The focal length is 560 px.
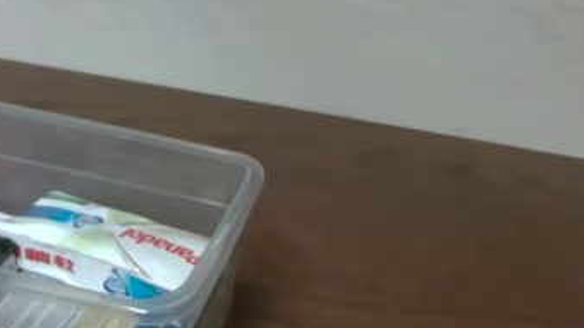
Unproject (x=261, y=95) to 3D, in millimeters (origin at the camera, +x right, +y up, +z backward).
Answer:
(-32, 75, -621)

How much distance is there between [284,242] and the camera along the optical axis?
0.41 m

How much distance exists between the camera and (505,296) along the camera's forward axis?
382mm

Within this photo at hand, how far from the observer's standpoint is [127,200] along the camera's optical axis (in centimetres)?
34.2

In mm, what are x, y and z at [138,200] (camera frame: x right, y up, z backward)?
(-92, -22, -340)

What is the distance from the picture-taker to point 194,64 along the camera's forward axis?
2.022 feet

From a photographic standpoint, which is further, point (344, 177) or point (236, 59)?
point (236, 59)

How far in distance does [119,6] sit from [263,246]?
13.30 inches

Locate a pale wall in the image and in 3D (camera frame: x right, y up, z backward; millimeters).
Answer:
(456, 0), at (160, 158, -541)

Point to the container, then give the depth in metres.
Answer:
(219, 184), 0.319 metres

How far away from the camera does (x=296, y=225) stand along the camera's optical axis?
0.43 metres

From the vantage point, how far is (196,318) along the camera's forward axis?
0.24 m

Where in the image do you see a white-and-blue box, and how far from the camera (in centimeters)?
(121,244), 30.3 centimeters

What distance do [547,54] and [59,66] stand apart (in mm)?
526

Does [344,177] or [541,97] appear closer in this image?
[344,177]

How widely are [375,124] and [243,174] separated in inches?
13.22

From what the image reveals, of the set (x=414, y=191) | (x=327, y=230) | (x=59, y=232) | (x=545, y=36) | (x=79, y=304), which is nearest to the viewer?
(x=79, y=304)

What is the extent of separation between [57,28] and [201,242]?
0.42m

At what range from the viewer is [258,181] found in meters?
0.30

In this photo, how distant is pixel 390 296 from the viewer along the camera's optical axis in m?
0.37
